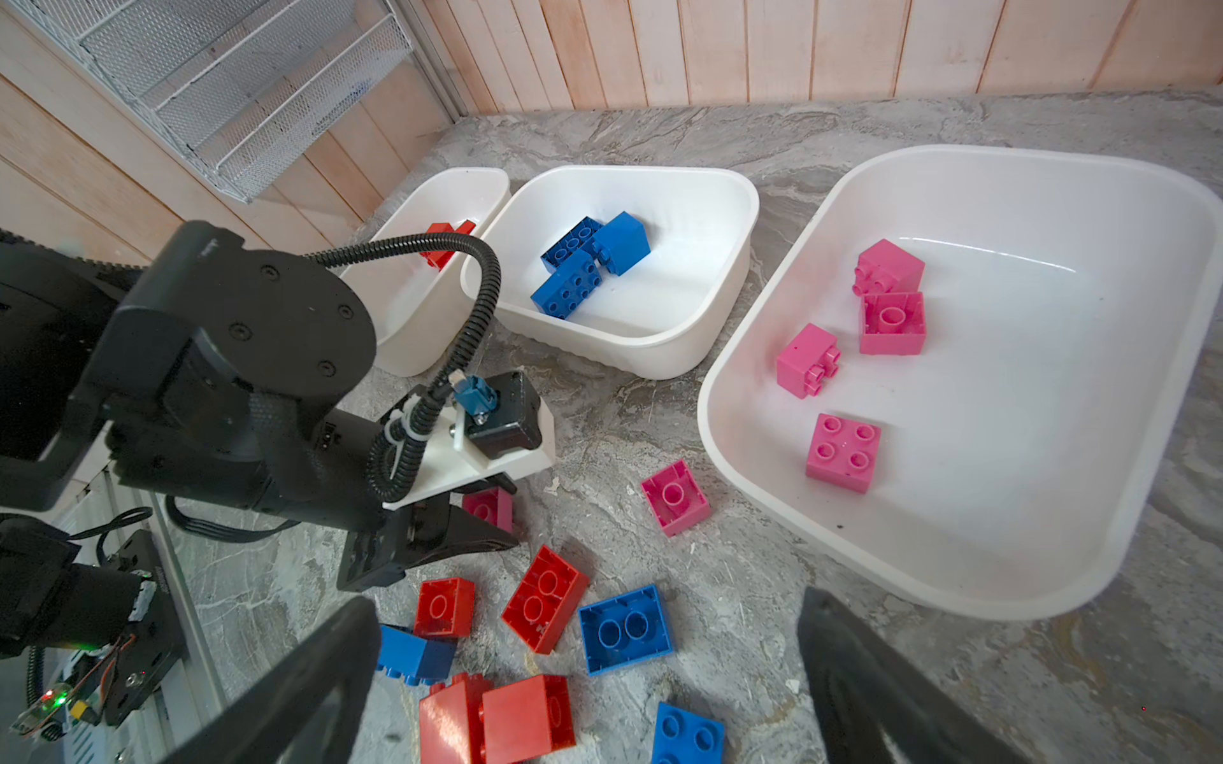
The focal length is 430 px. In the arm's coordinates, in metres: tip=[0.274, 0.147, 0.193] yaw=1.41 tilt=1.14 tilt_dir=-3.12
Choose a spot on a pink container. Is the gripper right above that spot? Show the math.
Pink container: at (1059, 430)
Where the gripper would land: (702, 670)
Error right in the picture ≈ 0.202 m
Error up in the picture ≈ 0.092 m
Picture right, in the arm's axes = (cos(yaw), sin(yaw)) = (cos(1.41), sin(1.41)) = (0.160, 0.987)
Picture up, in the arm's axes = (-sin(yaw), cos(yaw)) = (-0.987, 0.160)
Move = error right × picture right + error up × picture up = 0.202 × (0.160, 0.987) + 0.092 × (-0.987, 0.160) = (-0.058, 0.214) m
New position = tip + move = (0.274, 0.147) + (-0.058, 0.214) = (0.216, 0.361) m
Distance to move = √((-0.058)² + 0.214²) = 0.222 m
Lined up (within 0.02 m)? 0.222 ≥ 0.02, so no
